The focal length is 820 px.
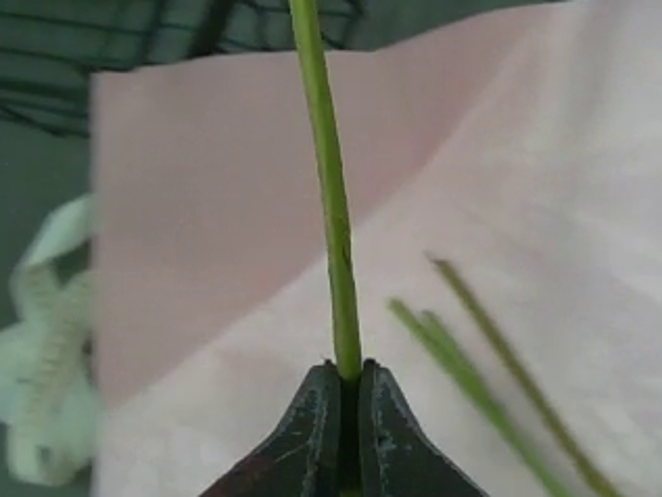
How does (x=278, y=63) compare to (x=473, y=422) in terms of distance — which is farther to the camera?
(x=473, y=422)

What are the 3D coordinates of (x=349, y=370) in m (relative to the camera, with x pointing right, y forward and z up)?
(0.003, 0.136, -0.020)

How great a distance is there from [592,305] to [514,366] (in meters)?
0.047

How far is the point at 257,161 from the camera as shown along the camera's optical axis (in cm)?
37.4

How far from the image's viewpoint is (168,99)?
32.7 centimetres

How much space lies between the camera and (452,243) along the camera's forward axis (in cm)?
42.2

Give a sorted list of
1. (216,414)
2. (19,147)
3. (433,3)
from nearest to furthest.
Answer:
(216,414)
(433,3)
(19,147)

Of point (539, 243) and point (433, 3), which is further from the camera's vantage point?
point (433, 3)

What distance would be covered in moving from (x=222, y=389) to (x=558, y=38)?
258mm

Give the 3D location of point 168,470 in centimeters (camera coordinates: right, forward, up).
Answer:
(-8.4, 42.6, -11.6)

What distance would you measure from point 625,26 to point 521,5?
5.9 centimetres

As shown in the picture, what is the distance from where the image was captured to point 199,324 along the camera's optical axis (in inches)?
16.97

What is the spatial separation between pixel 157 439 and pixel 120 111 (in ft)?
0.628

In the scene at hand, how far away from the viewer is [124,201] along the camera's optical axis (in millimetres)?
349

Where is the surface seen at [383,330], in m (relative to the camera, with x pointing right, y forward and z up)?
(0.027, 0.422, -0.043)

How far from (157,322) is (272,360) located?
0.064 meters

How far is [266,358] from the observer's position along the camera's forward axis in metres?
0.437

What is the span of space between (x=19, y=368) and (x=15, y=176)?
0.135 m

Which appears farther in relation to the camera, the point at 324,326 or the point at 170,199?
the point at 324,326

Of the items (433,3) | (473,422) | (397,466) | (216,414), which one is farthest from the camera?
(433,3)

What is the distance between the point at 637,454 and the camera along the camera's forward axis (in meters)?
0.355

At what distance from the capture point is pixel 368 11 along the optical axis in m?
0.486

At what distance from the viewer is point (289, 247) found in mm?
426
